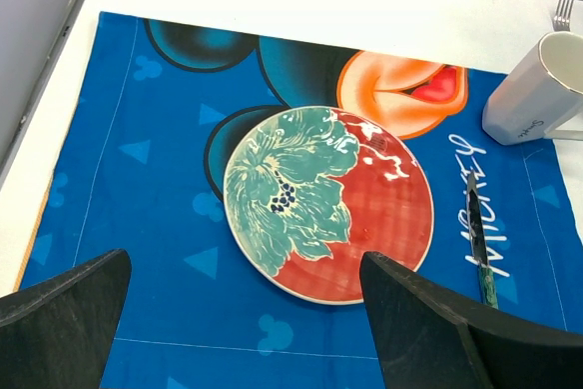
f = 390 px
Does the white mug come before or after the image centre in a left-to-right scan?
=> After.
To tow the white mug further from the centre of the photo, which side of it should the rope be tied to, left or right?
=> Right.
